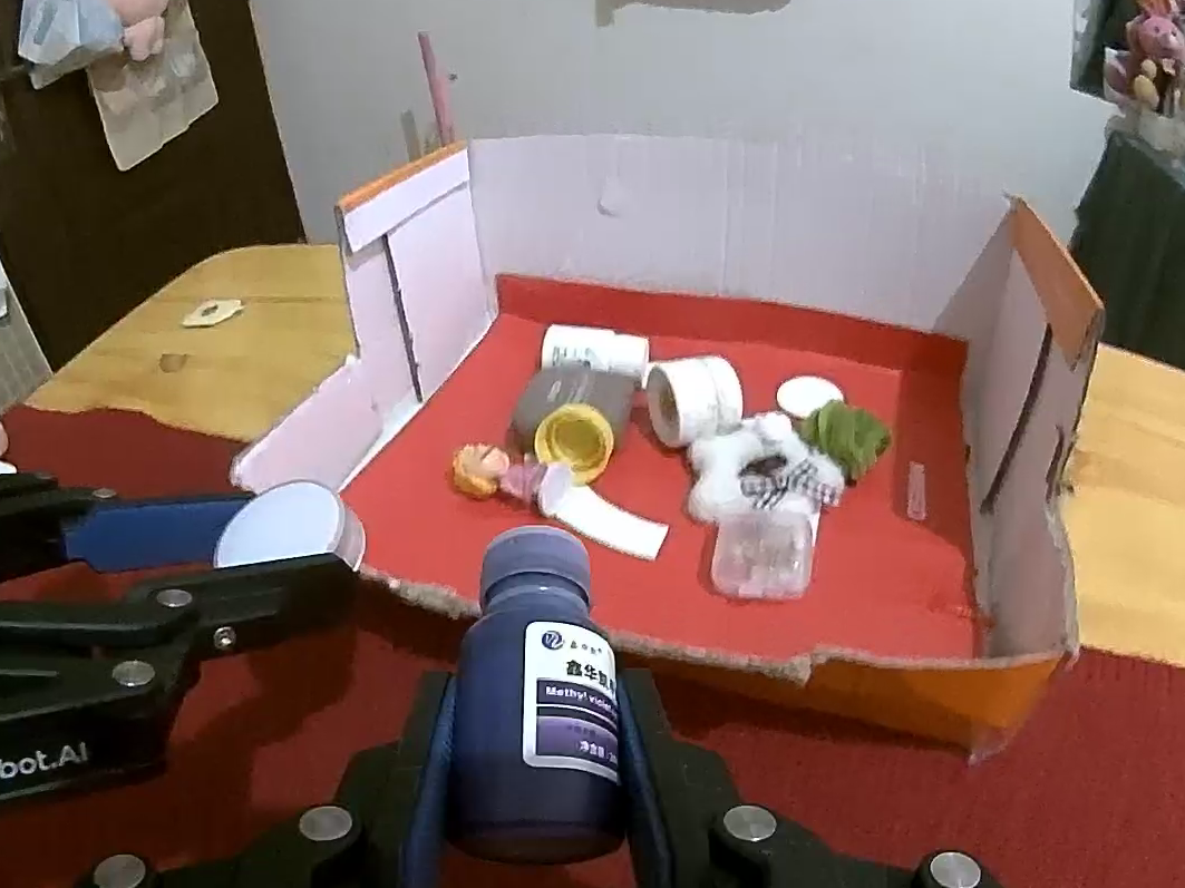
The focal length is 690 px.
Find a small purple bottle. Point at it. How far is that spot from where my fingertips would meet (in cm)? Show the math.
Where the fingertips would meet: pixel (537, 705), depth ≈ 12.9 cm
Small purple bottle: pixel (533, 768), depth ≈ 9.3 cm
Forward = object depth - fingertip depth = 9.3 - 12.9 = -3.6 cm
Right of the fingertips ≈ -0.1 cm
Down from the fingertips ≈ -0.1 cm
Total distance = √(forward² + right² + down²) = √((-3.6)² + (-0.1)² + (-0.1)²) = 3.6 cm
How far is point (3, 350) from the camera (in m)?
0.937
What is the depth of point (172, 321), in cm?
49.1
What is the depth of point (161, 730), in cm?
9.3
